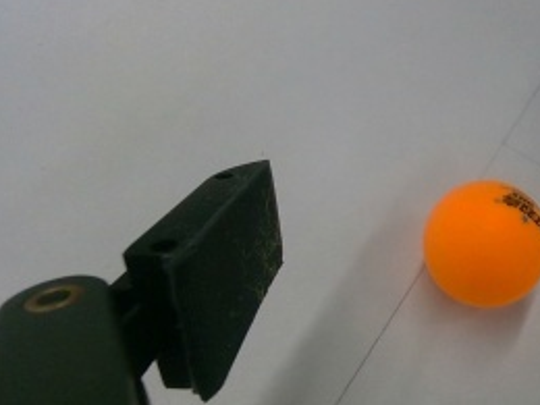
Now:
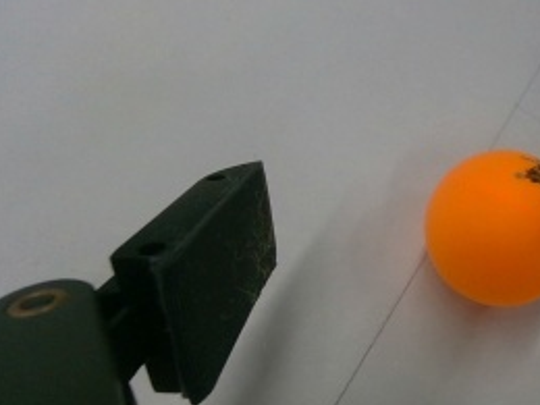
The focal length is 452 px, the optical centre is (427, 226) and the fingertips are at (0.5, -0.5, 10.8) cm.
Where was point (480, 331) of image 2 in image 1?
[470, 330]
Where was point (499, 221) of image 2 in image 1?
[482, 236]
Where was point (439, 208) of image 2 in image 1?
[435, 226]
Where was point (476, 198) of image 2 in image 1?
[465, 218]
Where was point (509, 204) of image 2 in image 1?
[493, 223]
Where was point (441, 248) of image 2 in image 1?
[437, 259]
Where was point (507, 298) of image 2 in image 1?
[492, 301]
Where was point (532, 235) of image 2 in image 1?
[511, 249]
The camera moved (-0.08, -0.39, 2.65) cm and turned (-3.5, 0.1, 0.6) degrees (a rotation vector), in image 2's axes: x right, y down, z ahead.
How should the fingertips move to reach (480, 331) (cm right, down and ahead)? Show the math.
Match in image 1: (470, 330)
Lens distortion: small
Without the rotation = (470, 330) rotated by (3.5, -0.1, -0.6) degrees = (470, 301)
Shift in y = 301 - 331 = -30 px
Pixels from centre = 301 - 226 = 75 px
Depth = (focal length * move down - pixels from centre * move ahead) / shift = (452 * (-0.39) - 75 * 2.65) / (-30) = (-176.28 - 198.75) / (-30) = -375.03 / (-30) = 12.5 cm
Right of the camera = (x - centre x) * depth / focal length = (480 - 427) * 12.5 / 452 = 1.5 cm
Down from the camera = (y - centre y) * depth / focal length = (331 - 226) * 12.5 / 452 = 2.9 cm
From the fingertips = (right, down, depth) - fingertips = (1.5, 2.9, 12.5) - (0.5, -0.5, 10.8) = (1.0, 3.4, 1.7) cm
If I closed now, would that point be between the fingertips? no
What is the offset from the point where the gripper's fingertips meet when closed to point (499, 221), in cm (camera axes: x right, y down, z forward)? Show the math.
Match in image 1: (482, 236)
Lens distortion: small
Without the rotation = (482, 236) rotated by (3.5, -0.1, -0.6) degrees = (481, 208)
Shift in x = 481 - 499 = -18 px
Pixels from centre = 481 - 427 = 54 px
Depth = (focal length * move right - pixels from centre * move ahead) / shift = (452 * (-0.08) - 54 * 2.65) / (-18) = (-36.16 - 143.1) / (-18) = -179.26 / (-18) = 10.0 cm
Right of the camera = (x - centre x) * depth / focal length = (499 - 427) * 10.0 / 452 = 1.6 cm
Down from the camera = (y - centre y) * depth / focal length = (221 - 226) * 10.0 / 452 = -0.1 cm
From the fingertips = (right, down, depth) - fingertips = (1.6, -0.1, 10.0) - (0.5, -0.5, 10.8) = (1.1, 0.4, -0.8) cm
If I closed now, would that point be between the fingertips? yes
